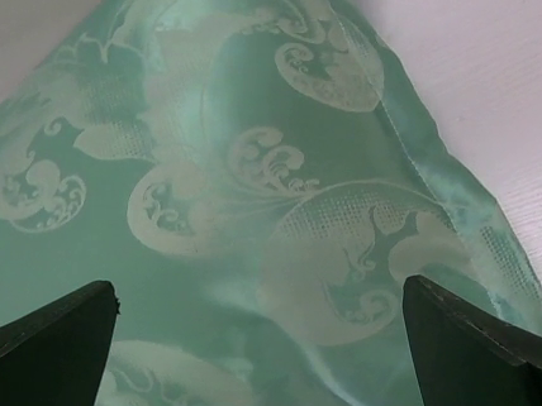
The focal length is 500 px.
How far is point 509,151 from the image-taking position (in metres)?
0.361

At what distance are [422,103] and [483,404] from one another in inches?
12.76

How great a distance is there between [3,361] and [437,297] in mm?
95

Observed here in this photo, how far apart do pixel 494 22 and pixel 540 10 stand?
0.032m

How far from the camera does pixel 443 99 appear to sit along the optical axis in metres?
0.393

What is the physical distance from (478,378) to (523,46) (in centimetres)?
35.5

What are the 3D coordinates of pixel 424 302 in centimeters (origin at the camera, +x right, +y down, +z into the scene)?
(4.0, 2.6, 12.7)

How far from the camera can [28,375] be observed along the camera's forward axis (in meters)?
0.097

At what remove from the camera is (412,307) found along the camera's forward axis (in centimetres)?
14.1

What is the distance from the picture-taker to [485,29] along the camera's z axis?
1.293 ft

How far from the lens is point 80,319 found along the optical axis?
0.122 m

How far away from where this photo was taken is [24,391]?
9.5cm

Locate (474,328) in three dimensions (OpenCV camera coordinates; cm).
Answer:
(4.1, 2.5, 9.9)

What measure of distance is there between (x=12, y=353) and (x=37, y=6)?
46.8 cm

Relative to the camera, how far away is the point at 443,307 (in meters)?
0.114

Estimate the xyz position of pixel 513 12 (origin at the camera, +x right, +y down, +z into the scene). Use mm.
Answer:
(187, -147, 387)

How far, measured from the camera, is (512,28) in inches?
15.14

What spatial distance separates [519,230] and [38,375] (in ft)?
1.076
